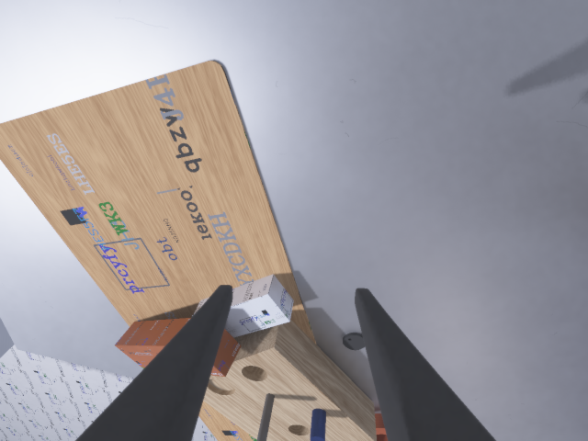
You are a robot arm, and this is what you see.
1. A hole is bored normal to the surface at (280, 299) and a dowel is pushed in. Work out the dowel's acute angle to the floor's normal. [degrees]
90
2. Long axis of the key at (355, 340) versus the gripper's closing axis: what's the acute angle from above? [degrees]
40
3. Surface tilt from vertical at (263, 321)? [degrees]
90
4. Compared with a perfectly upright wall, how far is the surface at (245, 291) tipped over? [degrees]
0
